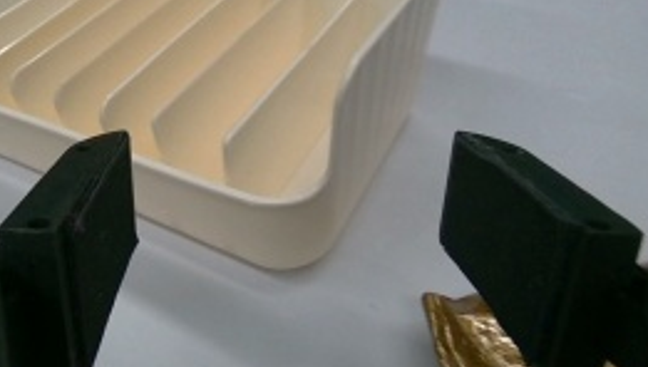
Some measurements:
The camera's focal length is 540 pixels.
Prompt: Depth reading at the point at <98, 157>?
Response: ~84mm

Prompt: Depth-wise, the point at <150, 3> or the point at <487, 3>: which comes first?
Response: The point at <150, 3>

Prompt: Depth estimate for the point at <460, 169>, please.
Response: ~103mm

Prompt: Depth of the point at <147, 286> from the viewer?
Response: ~210mm

Prompt: Can you see whether the point at <453, 311> or the point at <552, 316> is farther from the camera?
Response: The point at <453, 311>

Prompt: I need the actual distance from the point at <460, 169> to the point at <98, 157>, not the on-screen one.
Response: ~64mm

Prompt: Based on this photo, what's the distance between the point at <487, 3> and the point at <150, 3>?
Response: ~213mm

